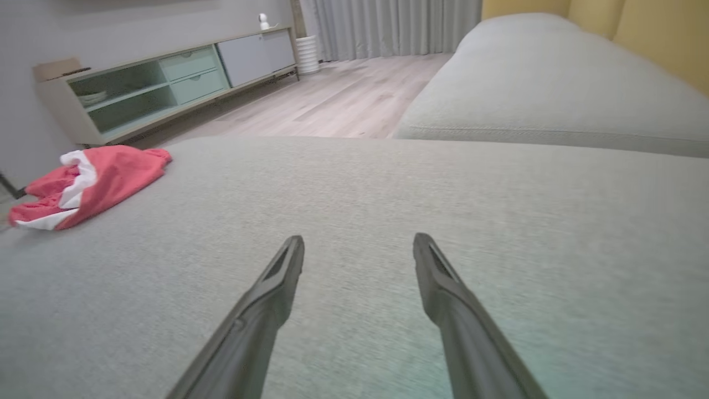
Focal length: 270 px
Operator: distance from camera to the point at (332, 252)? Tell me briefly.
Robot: 19.5 cm from the camera.
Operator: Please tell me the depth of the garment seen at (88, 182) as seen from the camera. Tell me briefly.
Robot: The depth is 31.9 cm.
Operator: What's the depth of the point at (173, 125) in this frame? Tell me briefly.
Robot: Somewhere near 214.1 cm.
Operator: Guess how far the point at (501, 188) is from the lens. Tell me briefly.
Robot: Close to 22.7 cm.
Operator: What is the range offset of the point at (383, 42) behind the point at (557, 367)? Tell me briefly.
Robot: The point at (383, 42) is 318.2 cm farther back.
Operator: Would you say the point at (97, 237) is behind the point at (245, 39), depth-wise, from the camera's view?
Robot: No
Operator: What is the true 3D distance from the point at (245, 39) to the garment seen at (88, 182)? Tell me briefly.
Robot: It comes to 244.3 cm.
